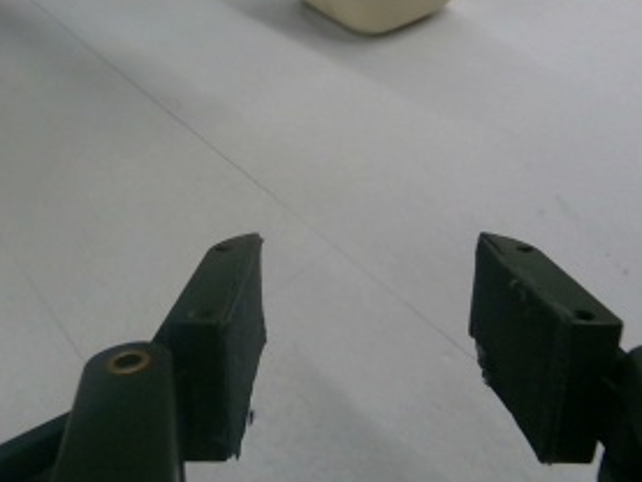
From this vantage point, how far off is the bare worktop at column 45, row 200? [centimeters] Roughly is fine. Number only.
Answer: 21
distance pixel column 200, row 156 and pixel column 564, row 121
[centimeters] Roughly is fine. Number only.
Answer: 17
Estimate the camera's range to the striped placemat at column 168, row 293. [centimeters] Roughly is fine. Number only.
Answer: Not in this picture.
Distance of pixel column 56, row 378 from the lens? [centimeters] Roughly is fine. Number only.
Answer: 16
